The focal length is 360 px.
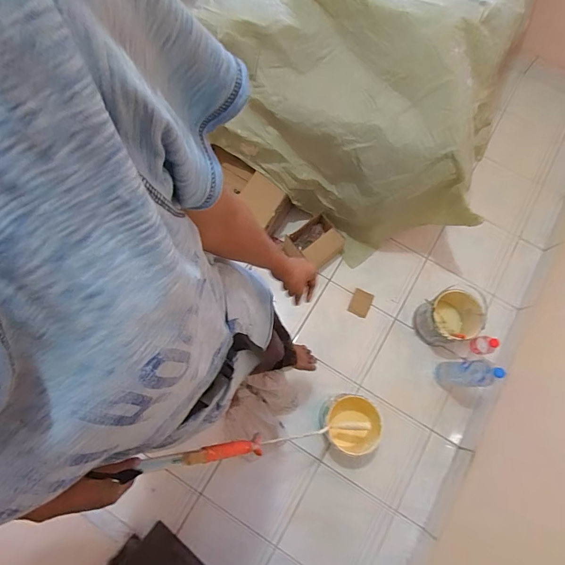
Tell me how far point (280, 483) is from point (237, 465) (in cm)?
17.1

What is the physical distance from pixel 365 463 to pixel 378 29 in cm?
141.3

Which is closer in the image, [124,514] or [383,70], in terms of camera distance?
[383,70]

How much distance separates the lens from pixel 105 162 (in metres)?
0.167

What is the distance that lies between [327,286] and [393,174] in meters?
0.543

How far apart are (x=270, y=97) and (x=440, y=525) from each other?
5.119ft

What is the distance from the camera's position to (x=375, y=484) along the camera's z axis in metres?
1.341

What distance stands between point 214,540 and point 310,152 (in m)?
1.395

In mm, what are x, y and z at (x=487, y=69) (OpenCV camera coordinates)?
(653, -677, 1137)

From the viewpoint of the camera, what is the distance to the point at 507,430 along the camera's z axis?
1509 millimetres

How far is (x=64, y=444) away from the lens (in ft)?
0.700

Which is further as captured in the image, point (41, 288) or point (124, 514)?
point (124, 514)

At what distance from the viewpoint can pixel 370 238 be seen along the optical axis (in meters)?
1.530

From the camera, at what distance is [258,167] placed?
1.358m

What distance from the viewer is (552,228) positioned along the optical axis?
1739 millimetres

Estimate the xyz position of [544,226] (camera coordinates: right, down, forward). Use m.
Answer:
(1.281, -0.276, 1.750)

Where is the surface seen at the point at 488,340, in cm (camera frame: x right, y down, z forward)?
(73.6, 20.6, 127.7)

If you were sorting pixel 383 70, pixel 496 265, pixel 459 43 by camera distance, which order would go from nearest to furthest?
pixel 459 43
pixel 383 70
pixel 496 265

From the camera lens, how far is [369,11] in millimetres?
1008

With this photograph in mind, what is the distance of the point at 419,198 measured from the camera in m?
1.183

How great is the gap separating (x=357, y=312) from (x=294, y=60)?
934 millimetres

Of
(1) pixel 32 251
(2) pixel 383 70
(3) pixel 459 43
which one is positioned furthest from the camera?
(2) pixel 383 70

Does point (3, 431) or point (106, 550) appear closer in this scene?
point (3, 431)
